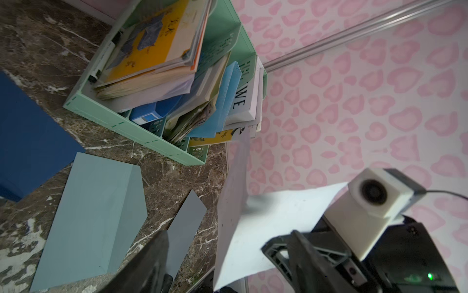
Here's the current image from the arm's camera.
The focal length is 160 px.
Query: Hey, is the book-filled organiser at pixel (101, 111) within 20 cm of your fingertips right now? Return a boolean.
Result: false
